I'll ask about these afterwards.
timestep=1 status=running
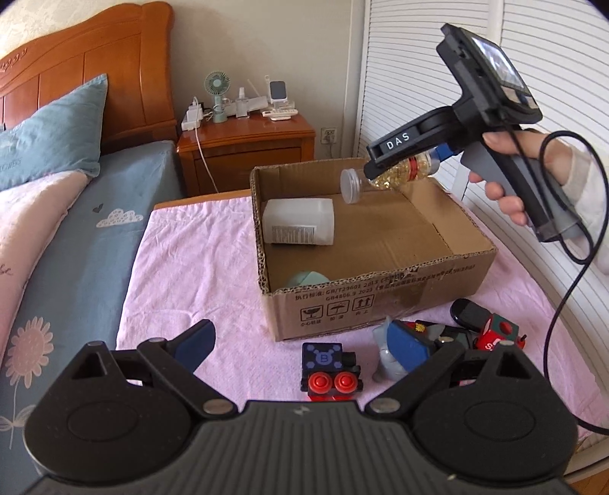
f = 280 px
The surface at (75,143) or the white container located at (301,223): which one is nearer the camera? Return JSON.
{"estimate": "white container located at (301,223)"}
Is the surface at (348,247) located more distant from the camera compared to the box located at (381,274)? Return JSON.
{"estimate": true}
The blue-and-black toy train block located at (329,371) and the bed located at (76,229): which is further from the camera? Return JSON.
{"estimate": "bed"}
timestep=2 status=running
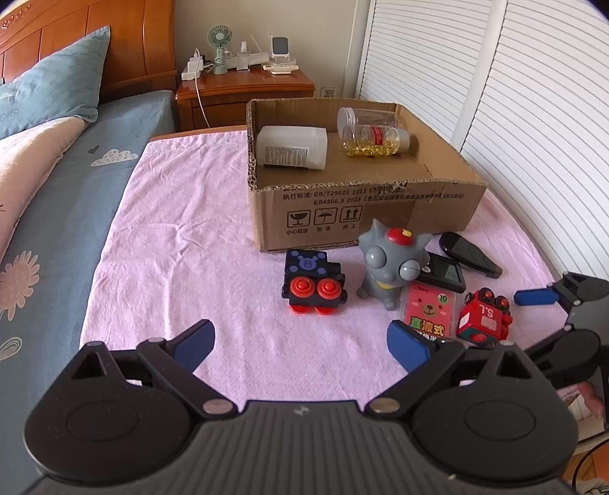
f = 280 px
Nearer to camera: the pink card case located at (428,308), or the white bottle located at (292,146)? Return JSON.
{"estimate": "pink card case"}
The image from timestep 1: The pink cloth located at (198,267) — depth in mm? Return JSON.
{"estimate_mm": 345}
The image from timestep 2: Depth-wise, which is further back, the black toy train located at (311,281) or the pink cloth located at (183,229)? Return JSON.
{"estimate": "pink cloth"}
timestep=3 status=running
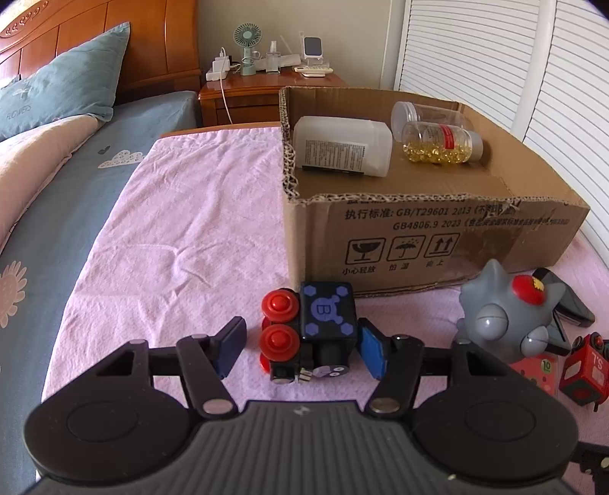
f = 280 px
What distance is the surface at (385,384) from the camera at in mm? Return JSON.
{"estimate_mm": 69}
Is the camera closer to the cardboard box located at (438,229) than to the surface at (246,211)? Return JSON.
{"estimate": true}
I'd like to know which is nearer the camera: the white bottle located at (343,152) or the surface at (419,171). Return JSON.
{"estimate": "white bottle located at (343,152)"}
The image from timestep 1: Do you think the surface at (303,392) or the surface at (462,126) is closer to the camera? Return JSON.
{"estimate": "surface at (462,126)"}
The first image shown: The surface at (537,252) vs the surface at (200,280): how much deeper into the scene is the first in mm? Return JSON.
{"estimate_mm": 131}
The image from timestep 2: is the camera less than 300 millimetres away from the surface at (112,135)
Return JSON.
{"estimate": false}
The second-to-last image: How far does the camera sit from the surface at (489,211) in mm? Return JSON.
{"estimate_mm": 351}
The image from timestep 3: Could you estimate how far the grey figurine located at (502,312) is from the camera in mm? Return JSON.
{"estimate_mm": 103}
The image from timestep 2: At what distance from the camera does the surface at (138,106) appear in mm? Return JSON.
{"estimate_mm": 727}
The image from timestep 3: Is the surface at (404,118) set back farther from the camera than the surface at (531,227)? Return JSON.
{"estimate": true}
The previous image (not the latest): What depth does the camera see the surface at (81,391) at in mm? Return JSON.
{"estimate_mm": 51}
